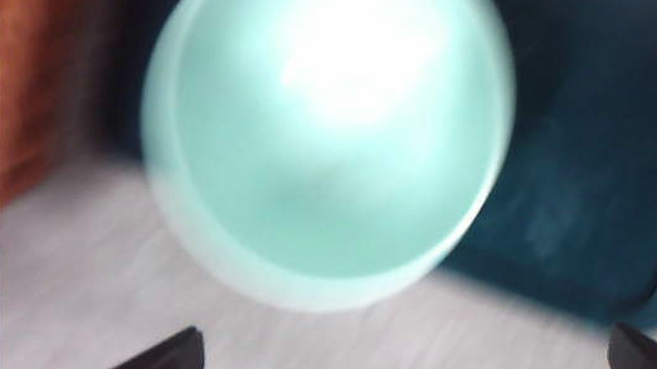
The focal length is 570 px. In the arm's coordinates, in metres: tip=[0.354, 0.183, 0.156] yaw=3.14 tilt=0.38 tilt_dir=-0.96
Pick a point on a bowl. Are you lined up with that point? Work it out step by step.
Bowl: at (327, 98)
Going straight down, the gripper lands at: (471, 261)
Error right in the image: about -0.062 m
Error up in the image: about 0.068 m
Image right, in the arm's axes = (cos(yaw), sin(yaw)) = (cos(3.14), sin(3.14)) = (-1.000, 0.002)
Image up, in the arm's axes = (-sin(yaw), cos(yaw)) = (-0.002, -1.000)
Move = error right * image right + error up * image up = -0.062 * (-1.000, 0.002) + 0.068 * (-0.002, -1.000) = (0.062, -0.068) m
New position = tip + move = (0.354, 0.183) + (0.062, -0.068) = (0.416, 0.115) m
Length of the move = sqrt(0.062^2 + (-0.068)^2) = 0.092 m
Lined up (within 0.02 m)? 0.092 >= 0.02, so no
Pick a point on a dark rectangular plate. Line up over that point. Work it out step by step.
Dark rectangular plate: at (652, 17)
Going straight down, the gripper lands at: (471, 261)
Error right in the image: about 0.067 m
Error up in the image: about 0.098 m
Image right, in the arm's axes = (cos(yaw), sin(yaw)) = (cos(3.14), sin(3.14)) = (-1.000, 0.002)
Image up, in the arm's axes = (-sin(yaw), cos(yaw)) = (-0.002, -1.000)
Move = error right * image right + error up * image up = 0.067 * (-1.000, 0.002) + 0.098 * (-0.002, -1.000) = (-0.067, -0.098) m
New position = tip + move = (0.354, 0.183) + (-0.067, -0.098) = (0.287, 0.085) m
Length of the move = sqrt((-0.067)^2 + (-0.098)^2) = 0.119 m
Lined up before the move (within 0.02 m)? 0.119 >= 0.02, so no
